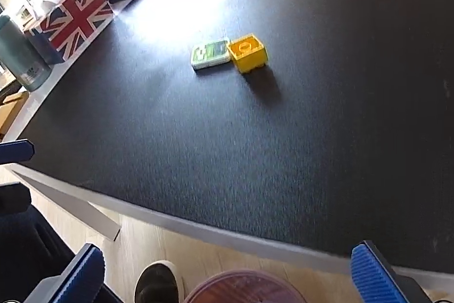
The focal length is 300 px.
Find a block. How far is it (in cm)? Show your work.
Pixel: (248, 52)
Opposite edges: (232, 60), (264, 46)
Size in the image = sqrt((264 - 232)^2 + (60 - 46)^2) = 35 px
Physical size ≈ 3.4 cm
Distance = focal length * physical size / size in the image = 300 * 3.4 / 35 = 29.1 cm
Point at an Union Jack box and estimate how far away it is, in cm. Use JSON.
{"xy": [73, 23], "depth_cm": 48.7}
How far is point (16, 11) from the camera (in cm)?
215.9
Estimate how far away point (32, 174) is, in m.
0.348
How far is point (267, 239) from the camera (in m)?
0.201
